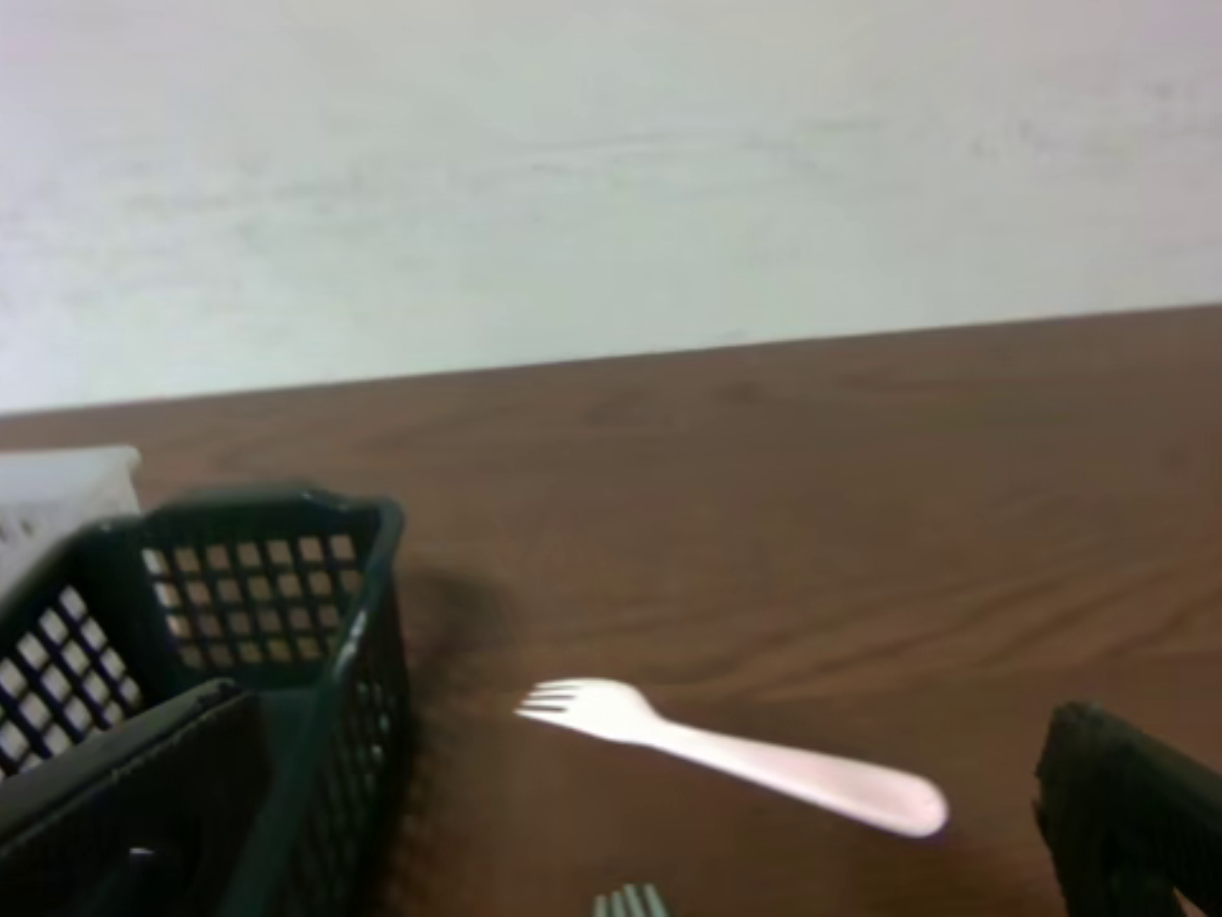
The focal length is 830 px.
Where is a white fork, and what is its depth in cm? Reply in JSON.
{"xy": [871, 793], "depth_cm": 28.2}
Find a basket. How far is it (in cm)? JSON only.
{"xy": [227, 587], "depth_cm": 32.7}
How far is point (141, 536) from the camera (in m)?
0.306
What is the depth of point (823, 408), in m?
0.532
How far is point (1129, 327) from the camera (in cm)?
60.9
